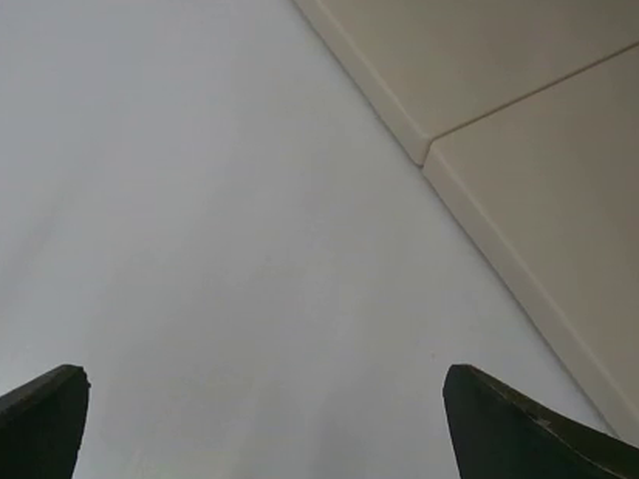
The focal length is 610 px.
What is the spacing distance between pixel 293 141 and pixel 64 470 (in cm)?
23.7

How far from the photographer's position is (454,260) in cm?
29.9

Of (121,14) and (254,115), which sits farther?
(121,14)

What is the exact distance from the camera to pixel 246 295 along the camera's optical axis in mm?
292

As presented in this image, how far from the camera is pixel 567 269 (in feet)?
0.885

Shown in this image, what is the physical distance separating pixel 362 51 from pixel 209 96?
3.52 inches

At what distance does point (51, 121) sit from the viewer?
34.7cm

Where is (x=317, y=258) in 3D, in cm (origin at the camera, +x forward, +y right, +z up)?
(30.1, -0.1, -1.0)

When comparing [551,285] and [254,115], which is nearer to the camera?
[551,285]

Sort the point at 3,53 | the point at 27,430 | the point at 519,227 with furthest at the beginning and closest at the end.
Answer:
the point at 3,53 → the point at 519,227 → the point at 27,430

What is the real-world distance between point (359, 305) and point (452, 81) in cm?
12.5

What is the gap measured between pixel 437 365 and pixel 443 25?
0.183 m

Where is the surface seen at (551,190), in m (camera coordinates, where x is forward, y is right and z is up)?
(0.289, 0.107, 0.022)

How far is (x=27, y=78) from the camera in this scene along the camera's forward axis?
36.3 cm

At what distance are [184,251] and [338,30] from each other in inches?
5.80

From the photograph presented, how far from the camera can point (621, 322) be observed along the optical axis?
258mm

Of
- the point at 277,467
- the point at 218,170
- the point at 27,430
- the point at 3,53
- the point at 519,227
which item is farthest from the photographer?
the point at 3,53

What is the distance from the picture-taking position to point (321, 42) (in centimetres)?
36.8

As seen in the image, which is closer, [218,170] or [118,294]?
[118,294]

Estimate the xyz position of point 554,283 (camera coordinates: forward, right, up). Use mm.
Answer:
(266, 101, -19)

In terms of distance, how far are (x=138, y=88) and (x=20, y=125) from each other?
0.233 feet

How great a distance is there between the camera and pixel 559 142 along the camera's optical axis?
11.90 inches

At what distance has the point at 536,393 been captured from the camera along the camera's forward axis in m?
0.268
